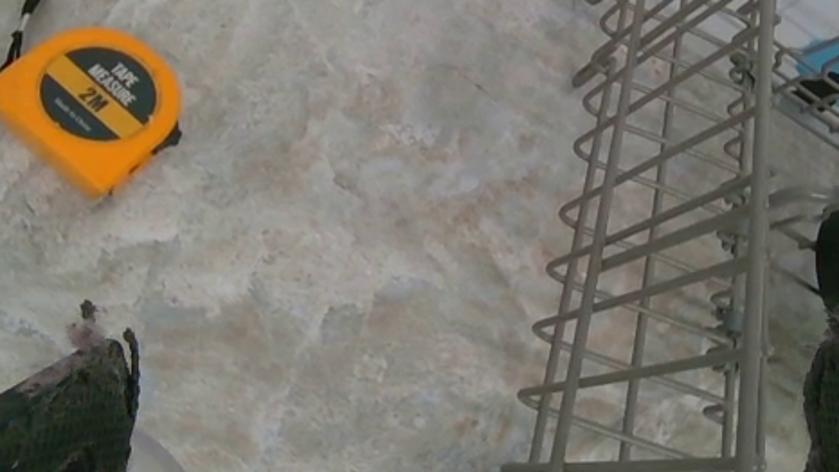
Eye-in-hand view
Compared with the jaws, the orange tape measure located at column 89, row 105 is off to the left.
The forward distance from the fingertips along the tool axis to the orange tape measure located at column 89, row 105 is 172 millimetres.
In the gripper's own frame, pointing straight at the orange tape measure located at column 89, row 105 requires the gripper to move down.
